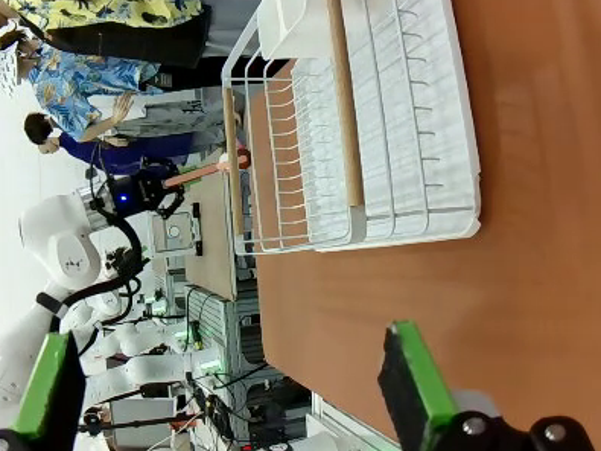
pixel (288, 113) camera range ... 102.0 cm
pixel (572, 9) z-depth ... 38.5 cm
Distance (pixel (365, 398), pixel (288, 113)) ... 53.5 cm
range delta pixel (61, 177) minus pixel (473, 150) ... 267.7 cm
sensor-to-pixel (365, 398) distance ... 77.9 cm
